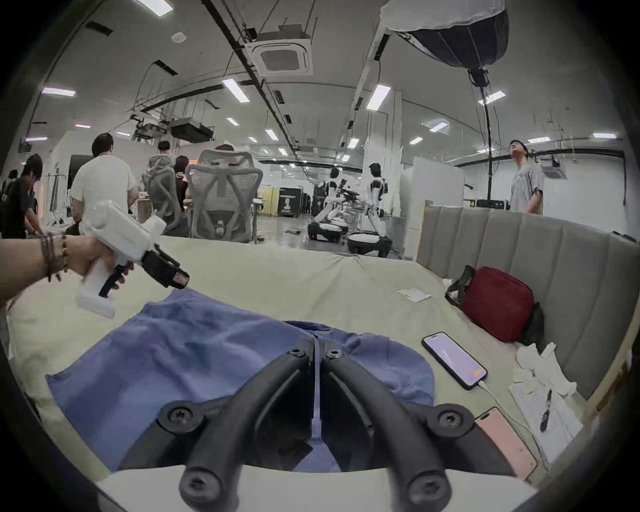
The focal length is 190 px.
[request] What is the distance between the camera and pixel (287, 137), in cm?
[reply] 650.4 cm
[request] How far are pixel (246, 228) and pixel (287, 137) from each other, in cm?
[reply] 687.6 cm
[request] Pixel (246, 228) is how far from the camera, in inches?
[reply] 52.6 in
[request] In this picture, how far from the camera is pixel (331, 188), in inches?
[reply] 139.3 in
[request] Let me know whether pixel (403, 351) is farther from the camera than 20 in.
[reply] nope
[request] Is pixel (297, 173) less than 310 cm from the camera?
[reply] nope
